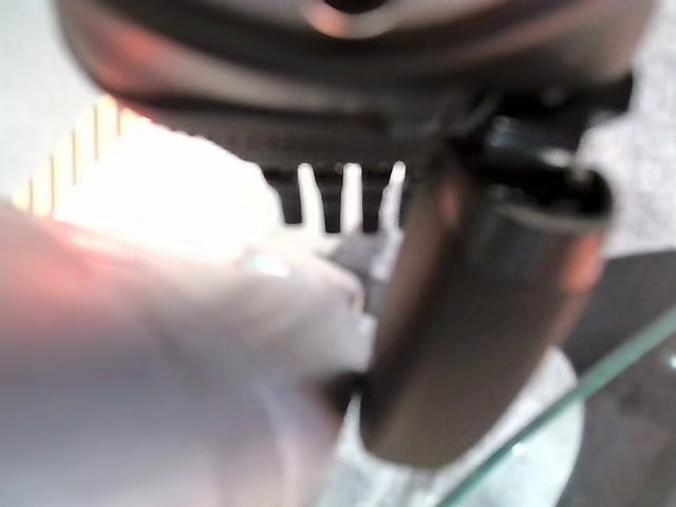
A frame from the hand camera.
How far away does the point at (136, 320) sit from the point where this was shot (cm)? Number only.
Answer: 6.1
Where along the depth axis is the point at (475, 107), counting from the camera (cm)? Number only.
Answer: 4.7
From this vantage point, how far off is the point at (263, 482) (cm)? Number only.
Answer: 6.2
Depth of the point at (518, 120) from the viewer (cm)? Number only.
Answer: 4.7
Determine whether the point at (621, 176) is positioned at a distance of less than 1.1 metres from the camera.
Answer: yes
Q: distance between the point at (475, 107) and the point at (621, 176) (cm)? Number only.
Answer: 58.5
